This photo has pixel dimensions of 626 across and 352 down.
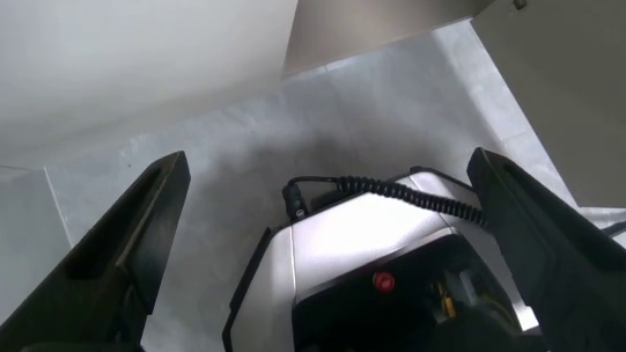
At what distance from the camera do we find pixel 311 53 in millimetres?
635

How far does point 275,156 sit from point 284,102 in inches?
4.36

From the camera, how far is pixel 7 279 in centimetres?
49.2

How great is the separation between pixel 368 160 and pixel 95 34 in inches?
22.44

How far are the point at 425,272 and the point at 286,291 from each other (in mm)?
196

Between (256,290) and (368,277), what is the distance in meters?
0.150

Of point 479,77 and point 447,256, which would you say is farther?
point 479,77

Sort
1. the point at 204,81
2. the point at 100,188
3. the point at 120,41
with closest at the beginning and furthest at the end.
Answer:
1. the point at 120,41
2. the point at 204,81
3. the point at 100,188

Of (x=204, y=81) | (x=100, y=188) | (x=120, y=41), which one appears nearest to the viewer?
(x=120, y=41)

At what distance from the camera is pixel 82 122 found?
1.495ft

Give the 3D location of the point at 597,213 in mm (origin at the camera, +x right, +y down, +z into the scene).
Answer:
(618, 82, 827)

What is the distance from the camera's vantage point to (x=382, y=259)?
0.511 meters

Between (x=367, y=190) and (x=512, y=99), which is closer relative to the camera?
(x=367, y=190)

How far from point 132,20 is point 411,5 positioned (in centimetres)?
52.9

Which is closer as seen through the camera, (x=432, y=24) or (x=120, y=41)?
(x=120, y=41)

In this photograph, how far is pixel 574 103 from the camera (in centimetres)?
61.4

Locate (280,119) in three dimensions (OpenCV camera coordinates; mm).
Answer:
(-65, -111, 750)

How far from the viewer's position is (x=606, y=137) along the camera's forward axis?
595mm

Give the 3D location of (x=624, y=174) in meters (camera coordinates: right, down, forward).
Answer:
(0.491, -0.003, 0.603)

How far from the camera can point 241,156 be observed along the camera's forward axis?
728 millimetres

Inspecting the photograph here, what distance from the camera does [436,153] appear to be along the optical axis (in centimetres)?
80.3

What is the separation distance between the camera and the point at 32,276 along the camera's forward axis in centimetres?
54.5

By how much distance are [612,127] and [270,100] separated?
57.2 centimetres
